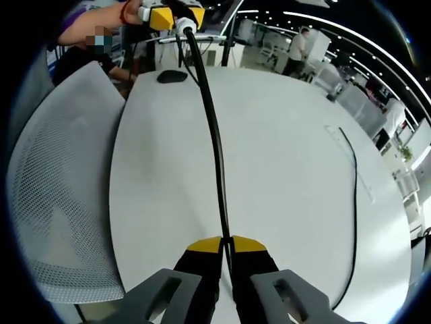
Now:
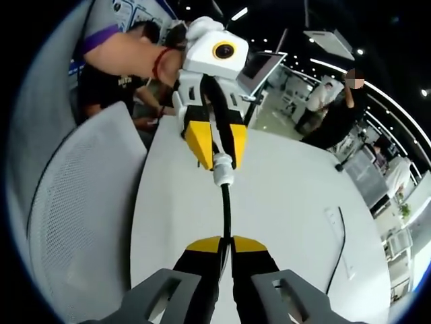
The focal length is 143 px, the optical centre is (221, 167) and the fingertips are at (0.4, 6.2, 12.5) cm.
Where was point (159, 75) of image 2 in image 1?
[126, 18]
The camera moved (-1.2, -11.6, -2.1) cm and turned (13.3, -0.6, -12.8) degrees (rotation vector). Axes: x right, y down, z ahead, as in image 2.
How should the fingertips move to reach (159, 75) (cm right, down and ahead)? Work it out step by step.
Same point in image 1: (126, 18)
Lens distortion: too large to triangulate
Depth by eye ≈ 19.3 cm
Right of the camera ≈ -10.7 cm
Down from the camera ≈ -16.0 cm
From the fingertips = (right, down, depth) - fingertips = (-10.7, -16.0, 19.3) - (0.4, 6.2, 12.5) = (-11.1, -22.2, 6.8) cm
Between the fingers? no
